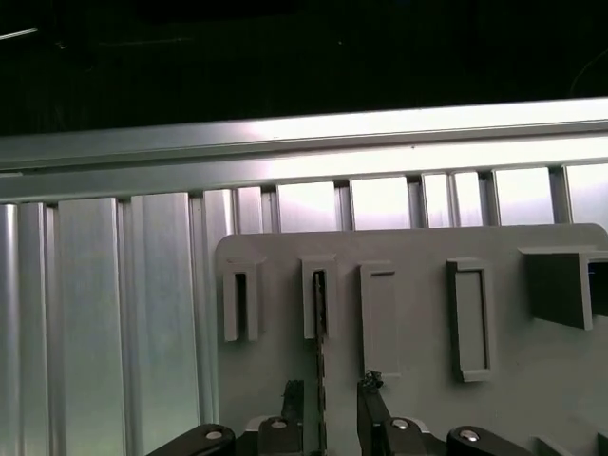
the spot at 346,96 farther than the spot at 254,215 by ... 28.6 inches
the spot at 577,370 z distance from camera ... 7.6 inches
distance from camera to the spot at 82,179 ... 7.9 inches
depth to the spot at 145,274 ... 7.8 inches
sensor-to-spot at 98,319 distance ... 7.8 inches
